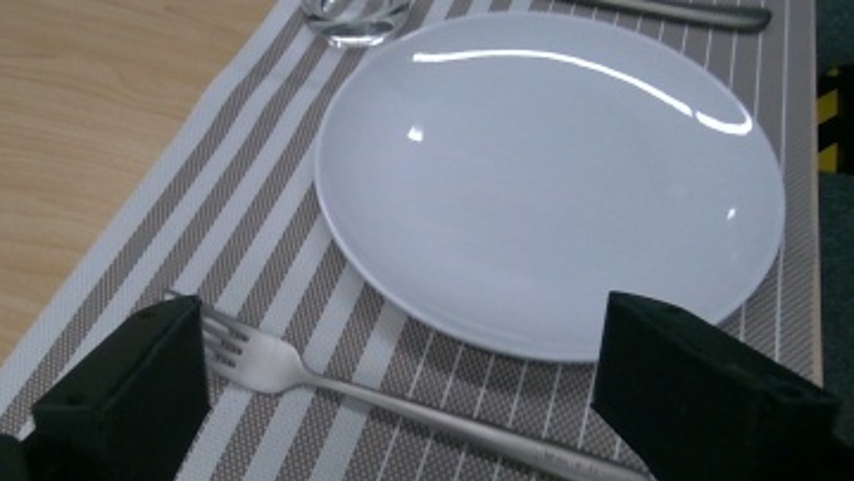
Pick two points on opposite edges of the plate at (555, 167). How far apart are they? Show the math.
Actual size ≈ 19.8 cm
Edges: (317, 186), (783, 186)
Apparent size = 783 − 317 = 466 px
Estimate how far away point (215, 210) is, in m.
0.250
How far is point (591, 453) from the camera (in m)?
0.184
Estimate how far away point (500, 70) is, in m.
0.276
